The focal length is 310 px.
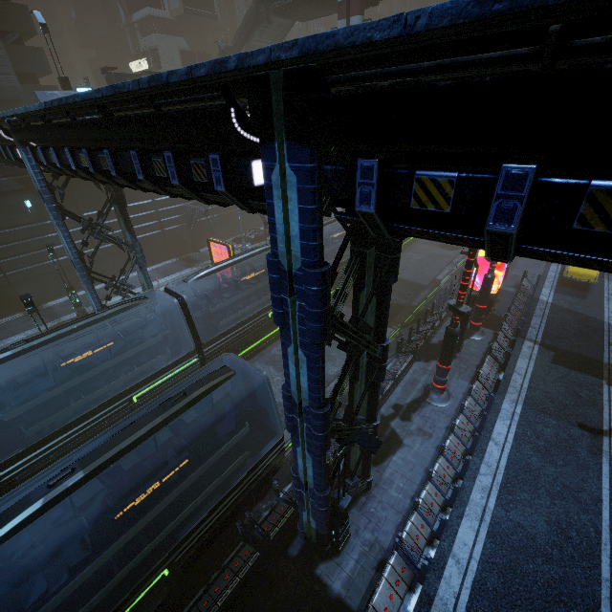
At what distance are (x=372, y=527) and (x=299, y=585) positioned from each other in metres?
2.78

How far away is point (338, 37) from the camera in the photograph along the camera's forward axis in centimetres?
230

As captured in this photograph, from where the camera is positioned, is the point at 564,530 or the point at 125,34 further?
the point at 125,34

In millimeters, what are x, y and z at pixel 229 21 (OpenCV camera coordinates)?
(-14025, -51830, 55750)

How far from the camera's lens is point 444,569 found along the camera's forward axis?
908 cm

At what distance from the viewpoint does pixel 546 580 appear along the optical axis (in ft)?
28.8

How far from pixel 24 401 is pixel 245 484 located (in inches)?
327

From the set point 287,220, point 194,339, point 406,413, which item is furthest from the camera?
point 194,339

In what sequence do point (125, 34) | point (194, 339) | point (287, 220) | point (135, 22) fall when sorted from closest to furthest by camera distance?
point (287, 220), point (194, 339), point (135, 22), point (125, 34)

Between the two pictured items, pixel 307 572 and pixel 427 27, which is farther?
pixel 307 572

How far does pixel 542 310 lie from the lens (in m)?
20.6

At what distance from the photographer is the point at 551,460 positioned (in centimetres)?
1176

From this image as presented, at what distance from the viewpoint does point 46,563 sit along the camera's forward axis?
23.2 feet

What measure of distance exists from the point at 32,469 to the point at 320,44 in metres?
15.5

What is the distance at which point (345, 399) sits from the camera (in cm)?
1595

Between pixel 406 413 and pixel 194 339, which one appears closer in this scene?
pixel 406 413

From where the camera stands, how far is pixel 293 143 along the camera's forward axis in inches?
147

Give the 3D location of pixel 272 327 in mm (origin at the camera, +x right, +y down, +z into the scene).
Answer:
(-2167, 1373, 19531)

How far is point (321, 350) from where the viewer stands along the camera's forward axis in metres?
5.27

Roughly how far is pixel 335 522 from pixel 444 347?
801 centimetres

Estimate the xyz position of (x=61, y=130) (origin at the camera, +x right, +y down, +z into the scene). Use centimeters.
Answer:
(-611, -439, 765)

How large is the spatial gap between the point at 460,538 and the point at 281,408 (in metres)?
8.89

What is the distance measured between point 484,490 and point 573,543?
2525 millimetres
